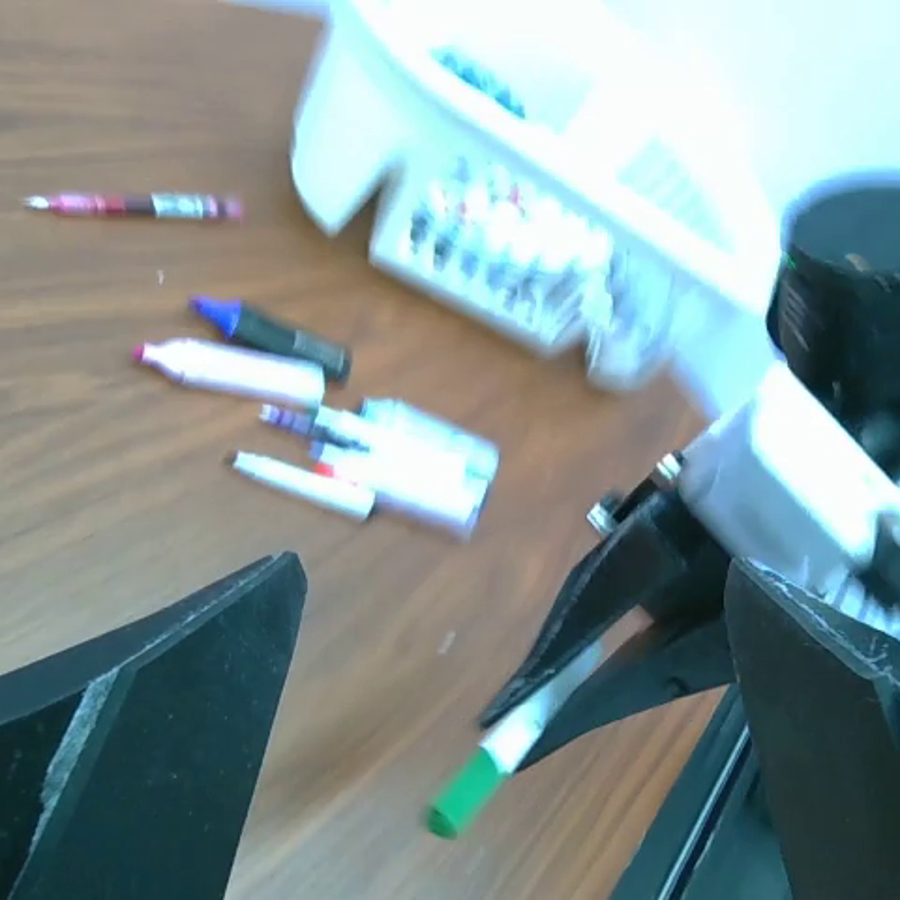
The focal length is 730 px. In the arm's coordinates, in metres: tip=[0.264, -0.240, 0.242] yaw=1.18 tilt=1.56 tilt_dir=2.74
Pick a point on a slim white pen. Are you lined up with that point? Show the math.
Slim white pen: at (195, 364)
Where the gripper would land, going straight down: (185, 827)
Gap right in the image ≈ -0.067 m
Gap up in the image ≈ 0.217 m
Image right, in the arm's axes = (cos(yaw), sin(yaw)) = (cos(1.18), sin(1.18)) = (0.381, 0.925)
Image up, in the arm's axes = (-sin(yaw), cos(yaw)) = (-0.925, 0.381)
Move = gap right × image right + gap up × image up = -0.067 × (0.381, 0.925) + 0.217 × (-0.925, 0.381) = (-0.226, 0.021) m
Target = tip + move = (0.264, -0.240) + (-0.226, 0.021) = (0.038, -0.219) m
Distance to move = √((-0.226)² + 0.021²) = 0.227 m
Lined up (within 0.02 m)? 0.227 ≥ 0.02, so no
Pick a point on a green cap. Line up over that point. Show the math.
Green cap: at (471, 788)
Where the gripper would land, going straight down: (185, 827)
Gap right in the image ≈ 0.053 m
Gap up in the image ≈ -0.008 m, after correcting for the viewing angle (in raw pixels, the point is above the landing spot)
Image right, in the arm's axes = (cos(yaw), sin(yaw)) = (cos(1.18), sin(1.18)) = (0.381, 0.925)
Image up, in the arm's axes = (-sin(yaw), cos(yaw)) = (-0.925, 0.381)
Move = gap right × image right + gap up × image up = 0.053 × (0.381, 0.925) + (-0.008) × (-0.925, 0.381) = (0.028, 0.046) m
Target = tip + move = (0.264, -0.240) + (0.028, 0.046) = (0.292, -0.194) m
Distance to move = √(0.028² + 0.046²) = 0.054 m
Lined up already (within 0.02 m)? 0.054 ≥ 0.02, so no
